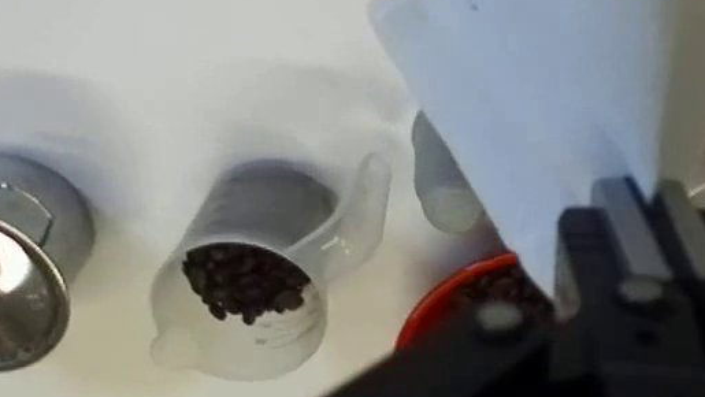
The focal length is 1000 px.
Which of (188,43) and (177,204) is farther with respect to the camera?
(177,204)

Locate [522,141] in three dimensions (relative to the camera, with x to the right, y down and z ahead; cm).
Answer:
(3.1, -1.0, 18.1)

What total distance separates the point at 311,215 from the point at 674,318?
399 mm

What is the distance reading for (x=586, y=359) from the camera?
12.1 centimetres

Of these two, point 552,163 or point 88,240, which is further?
point 88,240

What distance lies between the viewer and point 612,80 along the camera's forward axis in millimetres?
163

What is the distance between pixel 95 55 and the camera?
1.681 feet

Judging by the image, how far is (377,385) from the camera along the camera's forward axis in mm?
110

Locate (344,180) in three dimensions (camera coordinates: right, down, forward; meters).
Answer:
(-0.004, -0.010, 0.539)

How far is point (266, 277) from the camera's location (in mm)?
527

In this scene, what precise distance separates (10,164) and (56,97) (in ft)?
0.15

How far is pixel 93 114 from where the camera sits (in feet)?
1.74

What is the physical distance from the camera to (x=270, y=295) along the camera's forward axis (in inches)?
20.91

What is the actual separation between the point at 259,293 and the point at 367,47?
138 millimetres

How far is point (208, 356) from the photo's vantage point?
0.51 meters

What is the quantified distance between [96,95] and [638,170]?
0.41 metres

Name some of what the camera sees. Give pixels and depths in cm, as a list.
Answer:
- measuring jug (264, 210): 49.5 cm

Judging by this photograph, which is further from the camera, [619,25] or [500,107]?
[500,107]
